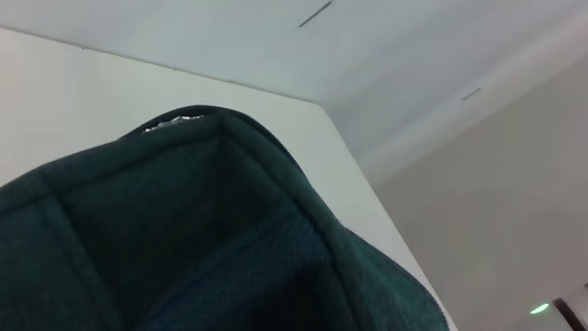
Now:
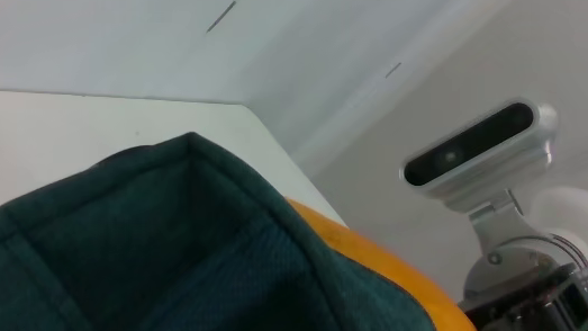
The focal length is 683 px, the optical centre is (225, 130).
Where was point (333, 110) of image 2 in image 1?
[404, 125]
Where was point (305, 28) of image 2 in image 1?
[392, 39]
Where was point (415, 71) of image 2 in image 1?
[494, 99]
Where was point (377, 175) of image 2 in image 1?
[436, 196]
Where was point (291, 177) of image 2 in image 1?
[354, 181]
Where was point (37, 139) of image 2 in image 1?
[128, 102]
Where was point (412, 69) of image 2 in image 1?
[491, 96]
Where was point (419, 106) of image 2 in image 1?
[492, 135]
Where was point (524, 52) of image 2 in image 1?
out of view
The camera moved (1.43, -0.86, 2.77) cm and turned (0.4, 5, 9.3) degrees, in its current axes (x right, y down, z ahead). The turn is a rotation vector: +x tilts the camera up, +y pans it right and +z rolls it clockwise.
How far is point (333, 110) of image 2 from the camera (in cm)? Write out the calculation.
In image 1: (404, 125)
Lens distortion: small
Without the rotation = (404, 125) rotated by (-0.4, -5, -9.3) degrees = (339, 106)
Disparity in x = 339 − 333 = 6 px, too small to triangulate
Depth by eye ≈ 128.2 cm
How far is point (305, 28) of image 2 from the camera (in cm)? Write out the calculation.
In image 1: (392, 39)
Lens distortion: small
Without the rotation = (392, 39) rotated by (-0.4, -5, -9.3) degrees = (314, 25)
Disparity in x = 314 − 305 = 9 px, too small to triangulate
Depth by eye ≈ 85.9 cm
